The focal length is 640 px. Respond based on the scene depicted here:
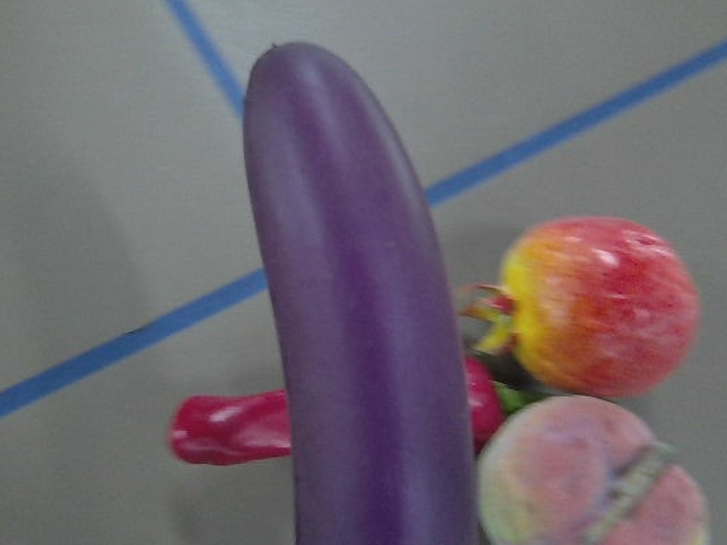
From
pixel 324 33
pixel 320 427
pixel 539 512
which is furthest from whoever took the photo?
pixel 324 33

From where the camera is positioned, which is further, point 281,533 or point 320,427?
point 281,533

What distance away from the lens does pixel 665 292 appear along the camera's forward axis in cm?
25.7

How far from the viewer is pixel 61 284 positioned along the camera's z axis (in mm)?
275

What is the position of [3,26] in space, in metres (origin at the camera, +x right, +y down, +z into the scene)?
(-0.173, -0.118, 0.303)

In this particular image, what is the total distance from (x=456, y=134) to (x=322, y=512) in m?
0.258

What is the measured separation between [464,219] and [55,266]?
192 millimetres

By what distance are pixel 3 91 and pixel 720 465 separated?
1.255 ft

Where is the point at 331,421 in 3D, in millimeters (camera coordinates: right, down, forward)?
(-5, 24, 103)

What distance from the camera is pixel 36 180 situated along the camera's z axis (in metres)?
0.286

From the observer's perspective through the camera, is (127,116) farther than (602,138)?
No

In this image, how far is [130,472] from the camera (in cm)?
25.9

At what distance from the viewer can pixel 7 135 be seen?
0.948 feet

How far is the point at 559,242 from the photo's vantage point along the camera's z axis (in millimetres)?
268

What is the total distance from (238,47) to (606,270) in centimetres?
20.5

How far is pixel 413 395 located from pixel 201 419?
0.150m

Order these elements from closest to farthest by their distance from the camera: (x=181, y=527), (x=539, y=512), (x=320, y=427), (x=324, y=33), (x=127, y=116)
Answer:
(x=320, y=427), (x=539, y=512), (x=181, y=527), (x=127, y=116), (x=324, y=33)

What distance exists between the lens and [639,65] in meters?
0.366

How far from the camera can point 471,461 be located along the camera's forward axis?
0.363ft

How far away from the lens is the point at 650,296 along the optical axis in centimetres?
25.4

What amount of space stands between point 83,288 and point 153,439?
7.4 cm

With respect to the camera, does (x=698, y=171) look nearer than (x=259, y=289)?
No

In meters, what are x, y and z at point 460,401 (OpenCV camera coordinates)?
(0.016, 0.022, 0.108)
